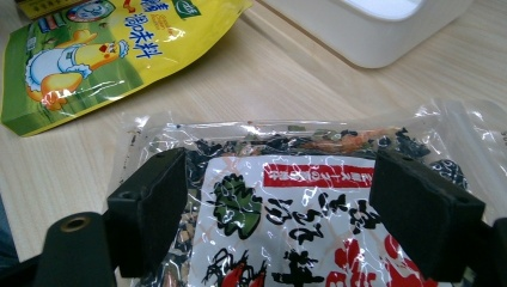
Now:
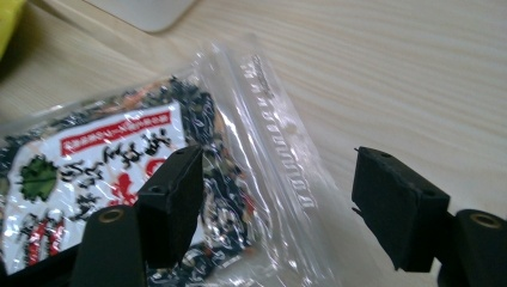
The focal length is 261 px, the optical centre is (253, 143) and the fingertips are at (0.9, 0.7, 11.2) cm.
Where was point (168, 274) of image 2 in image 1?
out of view
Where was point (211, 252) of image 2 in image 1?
out of view
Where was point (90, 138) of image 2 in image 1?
[302, 174]
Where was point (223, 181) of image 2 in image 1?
out of view
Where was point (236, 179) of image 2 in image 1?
out of view
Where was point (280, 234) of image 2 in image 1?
out of view
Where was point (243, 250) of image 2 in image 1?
out of view
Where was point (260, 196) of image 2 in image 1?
out of view
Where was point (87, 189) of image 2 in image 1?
[301, 243]
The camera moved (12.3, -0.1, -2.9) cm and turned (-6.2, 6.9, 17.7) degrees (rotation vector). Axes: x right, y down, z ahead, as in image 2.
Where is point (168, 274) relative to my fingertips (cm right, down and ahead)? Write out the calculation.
Match in image 1: out of view, so can't triangulate
Estimated depth ≈ 14.0 cm
Right of the camera = (x - centre x) × depth / focal length = (168 - 253) × 14.0 / 261 = -4.6 cm
Down from the camera = (y - centre y) × depth / focal length = (274 - 143) × 14.0 / 261 = 7.0 cm
Offset = (right, down, depth) - fingertips = (-4.6, 7.0, 14.0) - (0.9, 0.7, 11.2) = (-5.5, 6.3, 2.8) cm
Between the fingers? no
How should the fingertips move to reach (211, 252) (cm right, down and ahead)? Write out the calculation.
Match in image 1: out of view, so can't triangulate
Estimated depth ≈ 14.4 cm
Right of the camera = (x - centre x) × depth / focal length = (211 - 253) × 14.4 / 261 = -2.3 cm
Down from the camera = (y - centre y) × depth / focal length = (252 - 143) × 14.4 / 261 = 6.0 cm
Offset = (right, down, depth) - fingertips = (-2.3, 6.0, 14.4) - (0.9, 0.7, 11.2) = (-3.2, 5.3, 3.2) cm
Between the fingers? no
